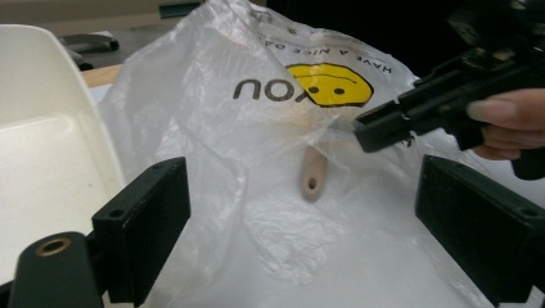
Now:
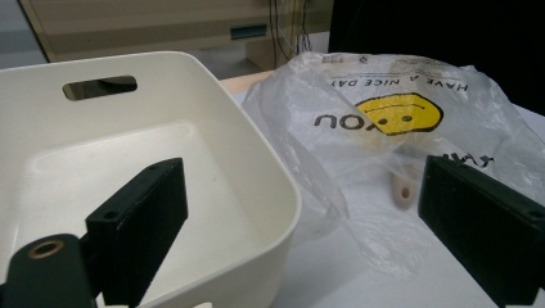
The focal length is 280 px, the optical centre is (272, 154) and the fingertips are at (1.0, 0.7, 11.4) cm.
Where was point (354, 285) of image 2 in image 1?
[245, 299]
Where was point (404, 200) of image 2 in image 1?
[311, 192]
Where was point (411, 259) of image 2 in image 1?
[312, 259]
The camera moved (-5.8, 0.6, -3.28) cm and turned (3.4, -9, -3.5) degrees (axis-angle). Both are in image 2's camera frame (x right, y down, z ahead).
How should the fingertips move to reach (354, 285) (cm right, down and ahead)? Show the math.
Match in image 1: (245, 299)
Lens distortion: small
Corrected for the turn = (245, 299) rotated by (-3.4, 9, 3.5) degrees = (279, 319)
Shift in x = 279 − 354 = -75 px
Pixels from centre = 279 − 272 = 7 px
Depth = (focal length × move right − pixels from centre × move ahead) / shift = (280 × (-5.8) − 7 × (-3.28)) / (-75) = (-1624 − (-22.96)) / (-75) = -1601.04 / (-75) = 21.3 cm
Right of the camera = (x − centre x) × depth / focal length = (354 − 272) × 21.3 / 280 = 6.2 cm
Down from the camera = (y − centre y) × depth / focal length = (285 − 154) × 21.3 / 280 = 10.0 cm
From the fingertips = (right, down, depth) − fingertips = (6.2, 10.0, 21.3) − (1.0, 0.7, 11.4) = (5.2, 9.3, 9.9) cm
Is that point where the fingertips would close? no
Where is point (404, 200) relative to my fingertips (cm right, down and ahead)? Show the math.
Match in image 1: (311, 192)
Lens distortion: small
Corrected for the turn = (311, 192) rotated by (-3.4, 9, 3.5) degrees = (355, 215)
Shift in x = 355 − 404 = -49 px
Pixels from centre = 355 − 272 = 83 px
Depth = (focal length × move right − pixels from centre × move ahead) / shift = (280 × (-5.8) − 83 × (-3.28)) / (-49) = (-1624 − (-272.24)) / (-49) = -1351.76 / (-49) = 27.6 cm
Right of the camera = (x − centre x) × depth / focal length = (404 − 272) × 27.6 / 280 = 13.0 cm
Down from the camera = (y − centre y) × depth / focal length = (200 − 154) × 27.6 / 280 = 4.5 cm
From the fingertips = (right, down, depth) − fingertips = (13.0, 4.5, 27.6) − (1.0, 0.7, 11.4) = (12.0, 3.8, 16.2) cm
Is that point where the fingertips would close? no
